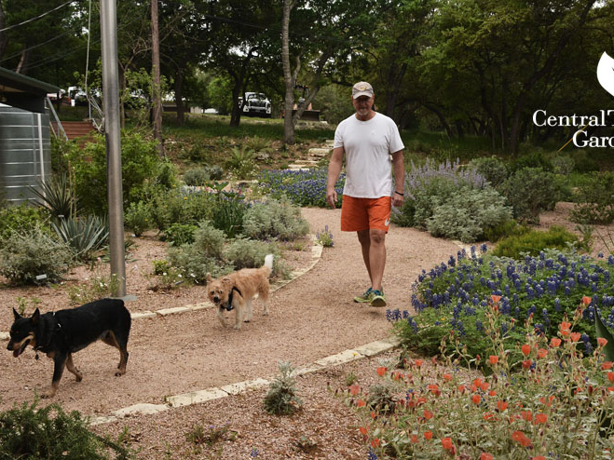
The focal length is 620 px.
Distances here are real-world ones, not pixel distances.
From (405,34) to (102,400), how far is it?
2844 cm

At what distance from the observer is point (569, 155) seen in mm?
22906

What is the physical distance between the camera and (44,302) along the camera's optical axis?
6.07 metres

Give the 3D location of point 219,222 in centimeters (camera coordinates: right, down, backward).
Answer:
(-130, -12, -925)

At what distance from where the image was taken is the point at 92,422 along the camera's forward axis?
131 inches

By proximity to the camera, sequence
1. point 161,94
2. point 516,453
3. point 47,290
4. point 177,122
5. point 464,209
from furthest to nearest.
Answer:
point 177,122 > point 161,94 > point 464,209 > point 47,290 > point 516,453

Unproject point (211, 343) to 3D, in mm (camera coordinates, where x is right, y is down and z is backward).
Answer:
(-764, 912, -5001)

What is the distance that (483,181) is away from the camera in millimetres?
11121

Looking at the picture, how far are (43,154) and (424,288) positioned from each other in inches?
361

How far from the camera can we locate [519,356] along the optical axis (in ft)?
12.9

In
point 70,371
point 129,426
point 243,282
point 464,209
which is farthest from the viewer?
point 464,209

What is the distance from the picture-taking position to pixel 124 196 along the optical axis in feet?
34.4

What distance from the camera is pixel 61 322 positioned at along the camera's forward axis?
381 cm

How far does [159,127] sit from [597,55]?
56.6 feet

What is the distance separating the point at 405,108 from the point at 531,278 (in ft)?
106

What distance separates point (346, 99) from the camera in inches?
1801

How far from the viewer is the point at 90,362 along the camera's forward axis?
4.52 meters

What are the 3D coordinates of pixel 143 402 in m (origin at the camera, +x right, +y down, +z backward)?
(-0.96, 1.02, -3.67)

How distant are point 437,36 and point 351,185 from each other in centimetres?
2336

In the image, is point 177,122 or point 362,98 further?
point 177,122

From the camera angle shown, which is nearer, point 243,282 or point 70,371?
point 70,371

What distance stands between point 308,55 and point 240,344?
29683 mm

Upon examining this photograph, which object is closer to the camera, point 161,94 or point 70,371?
point 70,371
